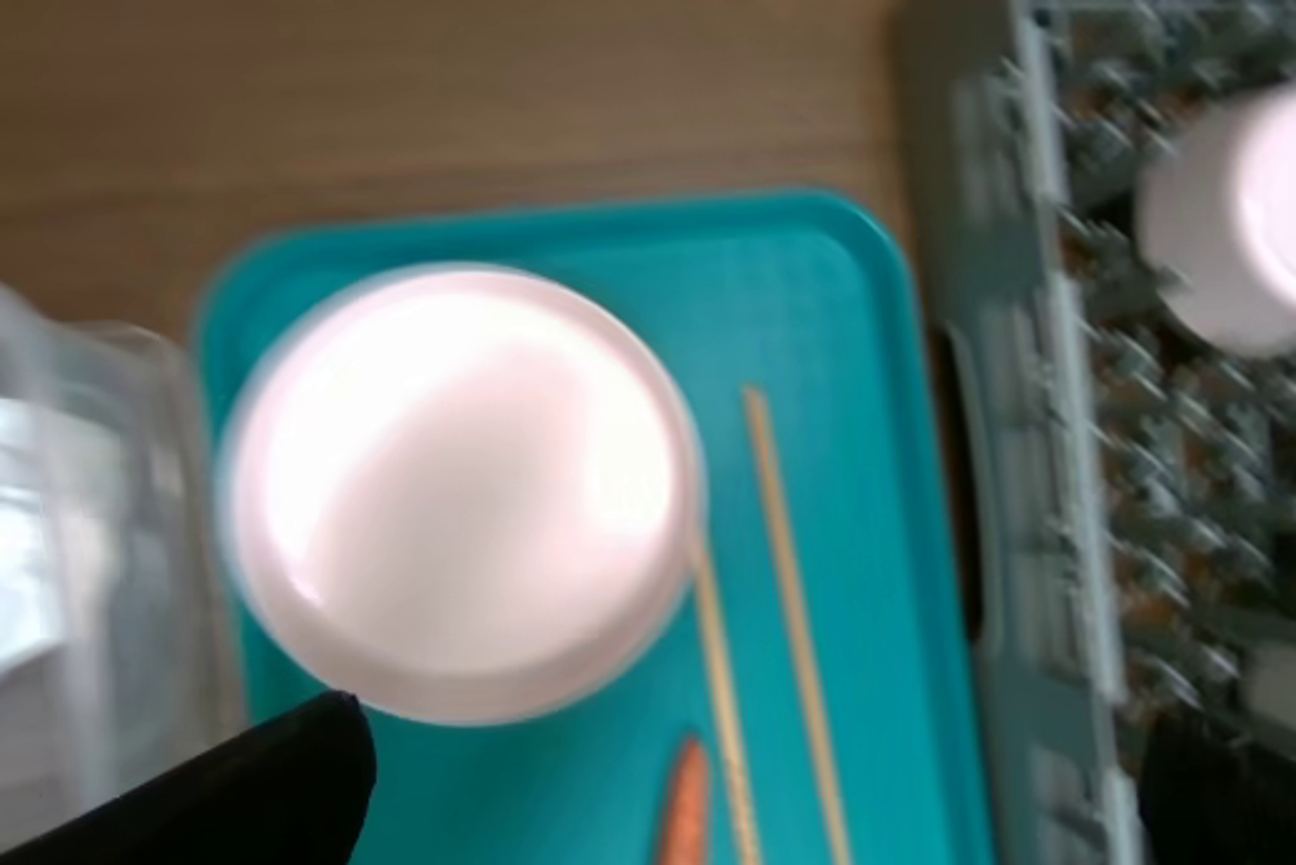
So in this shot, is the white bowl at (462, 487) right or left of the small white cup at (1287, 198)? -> Left.
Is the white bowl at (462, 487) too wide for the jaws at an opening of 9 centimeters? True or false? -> True.
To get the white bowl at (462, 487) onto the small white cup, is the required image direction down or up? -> Up.
